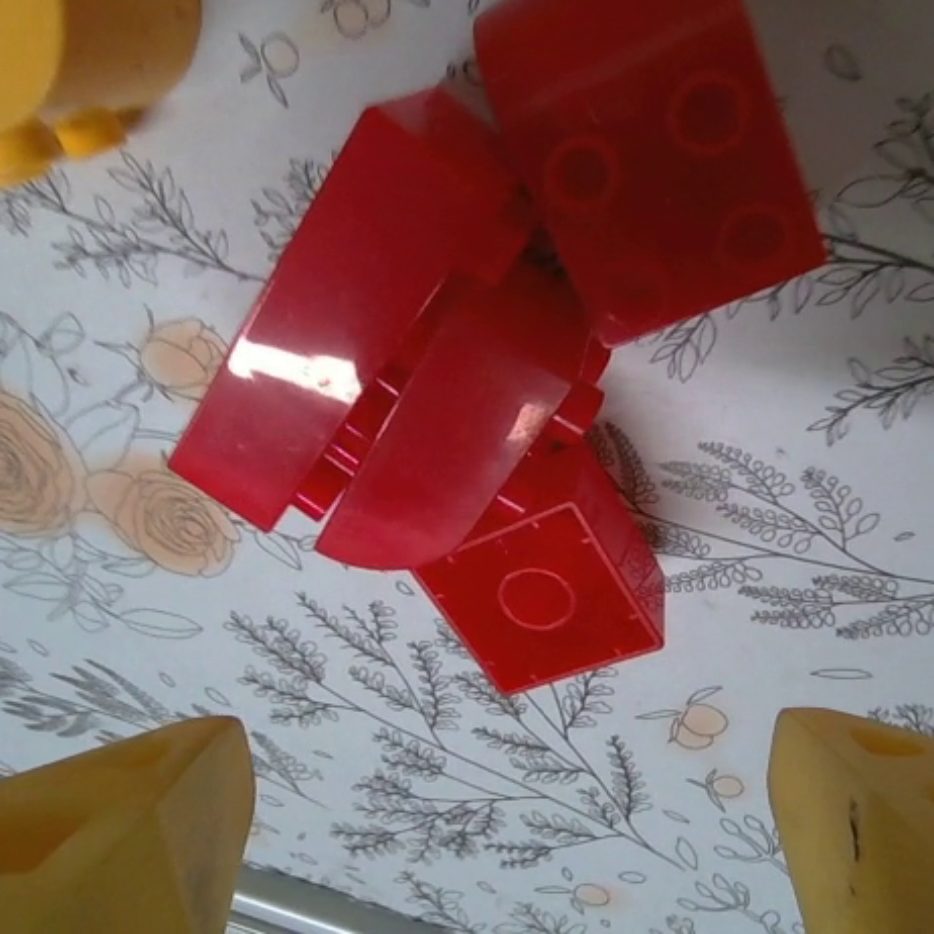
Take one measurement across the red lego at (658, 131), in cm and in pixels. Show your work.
Actual size ~ 3.1 cm
Edges: (525, 178), (771, 92)
Size in the image = sqrt((771 - 525)**2 + (178 - 92)**2) = 261 px
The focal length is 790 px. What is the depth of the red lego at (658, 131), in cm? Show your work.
Distance = focal length * actual size / size in the image = 790 * 3.1 / 261 = 9.4 cm
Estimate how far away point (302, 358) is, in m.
0.106
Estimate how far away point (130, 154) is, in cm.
13.0
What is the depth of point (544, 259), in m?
0.110
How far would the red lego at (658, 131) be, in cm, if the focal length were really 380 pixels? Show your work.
Distance = focal length * actual size / size in the image = 380 * 3.1 / 261 = 4.5 cm
